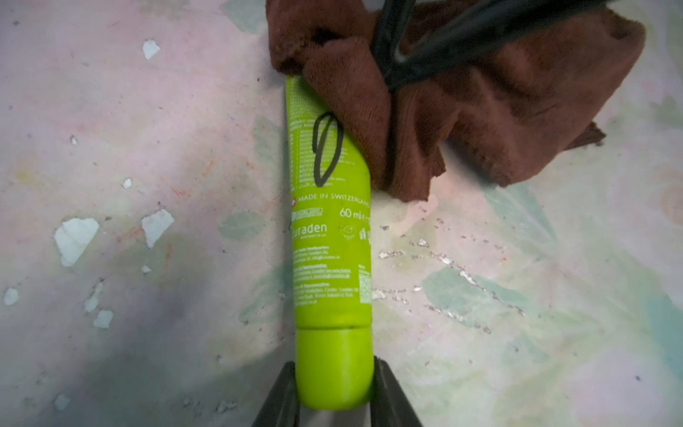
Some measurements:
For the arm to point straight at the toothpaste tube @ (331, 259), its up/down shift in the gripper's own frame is 3.9 centimeters up.
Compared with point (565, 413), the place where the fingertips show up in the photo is higher.
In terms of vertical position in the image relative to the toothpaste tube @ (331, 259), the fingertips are further down.
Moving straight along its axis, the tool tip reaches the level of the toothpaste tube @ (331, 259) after 0.9 centimeters.
